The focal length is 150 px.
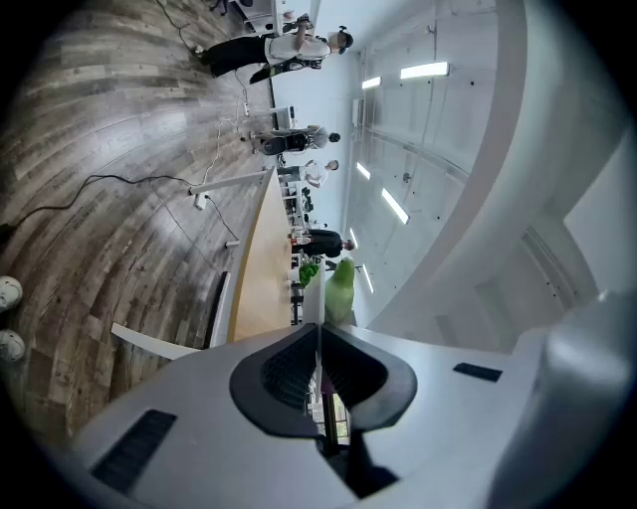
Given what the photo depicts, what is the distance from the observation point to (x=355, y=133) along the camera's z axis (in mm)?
4424

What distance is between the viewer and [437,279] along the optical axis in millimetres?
1337

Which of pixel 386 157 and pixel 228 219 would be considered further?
pixel 386 157

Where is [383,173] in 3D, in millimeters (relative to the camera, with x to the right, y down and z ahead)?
(2128, -2613, 4345)

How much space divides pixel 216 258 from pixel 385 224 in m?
4.91

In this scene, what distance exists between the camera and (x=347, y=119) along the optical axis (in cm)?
426.4

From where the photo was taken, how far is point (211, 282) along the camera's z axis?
1.24 metres

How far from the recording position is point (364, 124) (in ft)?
13.30

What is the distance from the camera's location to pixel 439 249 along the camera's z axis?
1.11 m

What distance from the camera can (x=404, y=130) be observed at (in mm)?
2700

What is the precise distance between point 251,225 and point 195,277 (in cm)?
91.0

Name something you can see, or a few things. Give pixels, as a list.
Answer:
- green stem (341,287)
- plate (317,298)

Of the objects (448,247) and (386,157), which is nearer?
(448,247)

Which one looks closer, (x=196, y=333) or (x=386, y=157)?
(x=196, y=333)

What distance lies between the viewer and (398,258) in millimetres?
4227

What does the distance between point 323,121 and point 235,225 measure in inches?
200.27

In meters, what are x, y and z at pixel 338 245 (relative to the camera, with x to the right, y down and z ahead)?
(0.371, -0.149, 2.705)

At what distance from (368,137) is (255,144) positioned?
13.399 ft
